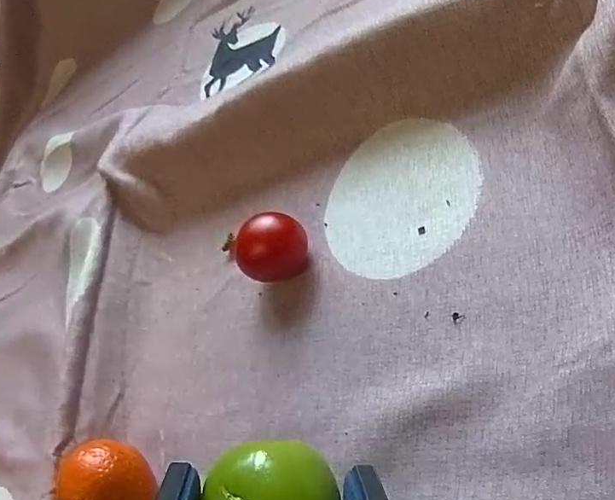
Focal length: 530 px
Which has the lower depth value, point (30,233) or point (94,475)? Point (94,475).
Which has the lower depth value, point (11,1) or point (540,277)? Point (540,277).
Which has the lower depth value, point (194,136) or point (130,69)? Point (194,136).
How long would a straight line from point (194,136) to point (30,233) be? 20.3 cm.
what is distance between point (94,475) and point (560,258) 18.4 cm.
